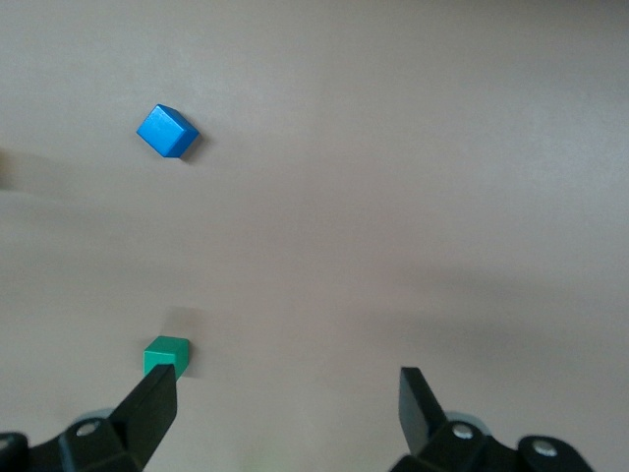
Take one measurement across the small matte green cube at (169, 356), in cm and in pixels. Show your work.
Real size ≈ 6.5 cm
Edges: (145, 354), (187, 359)
Size in the image = sqrt((187 - 145)^2 + (359 - 354)^2) = 42 px
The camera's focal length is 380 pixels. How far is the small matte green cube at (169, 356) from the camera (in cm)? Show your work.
Depth = focal length * real size / size in the image = 380 * 6.5 / 42 = 58.8 cm
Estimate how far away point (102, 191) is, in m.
0.562
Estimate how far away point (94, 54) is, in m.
0.525
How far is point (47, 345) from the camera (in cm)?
61.6
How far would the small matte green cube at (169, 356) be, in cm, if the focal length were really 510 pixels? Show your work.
Depth = focal length * real size / size in the image = 510 * 6.5 / 42 = 78.9 cm
